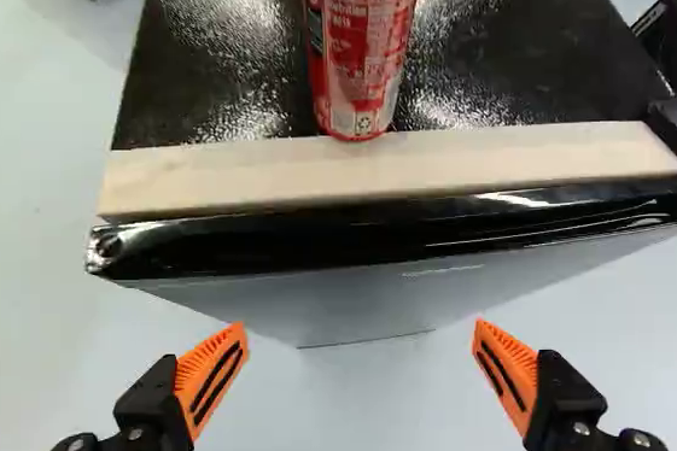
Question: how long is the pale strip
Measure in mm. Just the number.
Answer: 416

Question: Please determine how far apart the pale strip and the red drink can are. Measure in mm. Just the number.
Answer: 103

